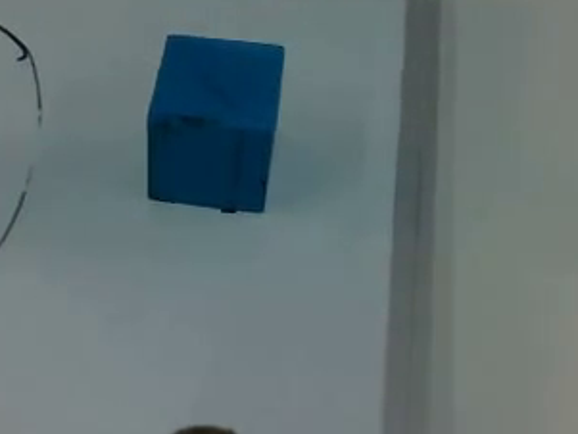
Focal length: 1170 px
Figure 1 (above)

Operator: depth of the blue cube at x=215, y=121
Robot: About 17.7 inches
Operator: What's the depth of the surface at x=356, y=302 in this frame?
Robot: About 18.2 inches
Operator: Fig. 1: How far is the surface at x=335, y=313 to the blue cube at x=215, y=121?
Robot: About 3.5 inches
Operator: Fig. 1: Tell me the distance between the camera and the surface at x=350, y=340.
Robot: About 17.7 inches
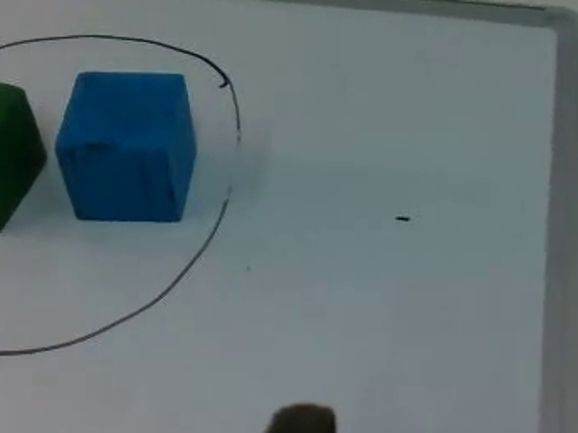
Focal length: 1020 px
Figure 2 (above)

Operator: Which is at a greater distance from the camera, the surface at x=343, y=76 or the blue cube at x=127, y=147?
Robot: The surface at x=343, y=76
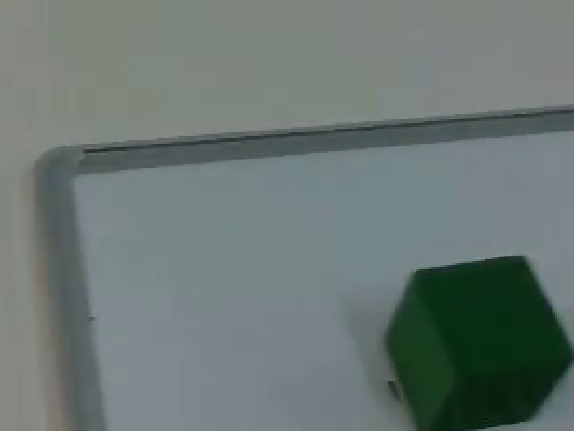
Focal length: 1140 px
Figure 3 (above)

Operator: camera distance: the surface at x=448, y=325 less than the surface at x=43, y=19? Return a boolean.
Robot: True
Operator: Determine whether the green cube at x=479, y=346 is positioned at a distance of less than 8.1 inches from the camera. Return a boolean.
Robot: False
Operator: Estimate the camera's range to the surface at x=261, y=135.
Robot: About 22.0 inches
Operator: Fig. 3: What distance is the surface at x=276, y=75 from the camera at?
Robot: About 23.4 inches
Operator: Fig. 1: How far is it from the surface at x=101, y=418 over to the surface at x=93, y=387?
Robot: About 0.5 inches
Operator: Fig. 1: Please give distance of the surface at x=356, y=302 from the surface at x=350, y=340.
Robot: About 0.7 inches
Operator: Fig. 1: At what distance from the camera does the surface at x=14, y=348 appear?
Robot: About 17.3 inches
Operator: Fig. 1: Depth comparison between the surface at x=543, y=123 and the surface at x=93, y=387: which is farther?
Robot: The surface at x=543, y=123
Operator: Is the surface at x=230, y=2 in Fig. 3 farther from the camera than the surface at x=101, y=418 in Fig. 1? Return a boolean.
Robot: True
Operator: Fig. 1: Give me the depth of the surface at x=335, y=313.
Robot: About 18.0 inches
